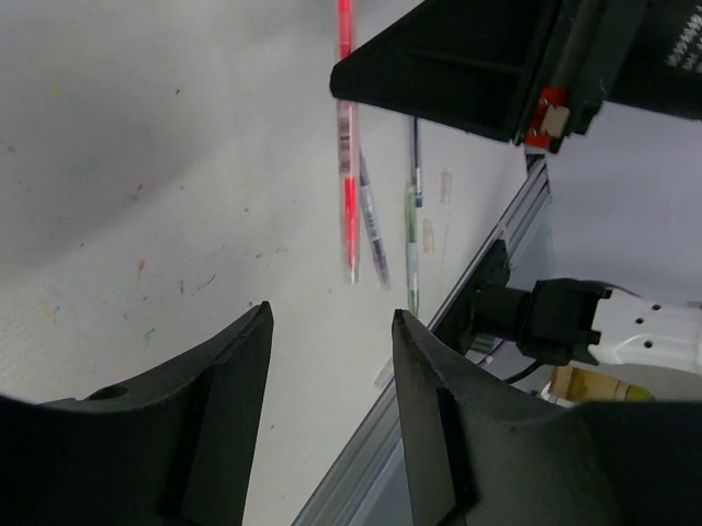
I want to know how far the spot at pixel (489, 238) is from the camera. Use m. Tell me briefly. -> Somewhere near 0.557 m.
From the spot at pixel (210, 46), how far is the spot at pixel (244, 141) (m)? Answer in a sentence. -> It's about 0.055 m.
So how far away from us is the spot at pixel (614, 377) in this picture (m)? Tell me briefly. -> Approximately 0.924 m.
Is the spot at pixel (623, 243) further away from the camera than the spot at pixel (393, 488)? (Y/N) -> Y
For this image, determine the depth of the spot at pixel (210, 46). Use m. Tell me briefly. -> Estimated at 0.239 m.
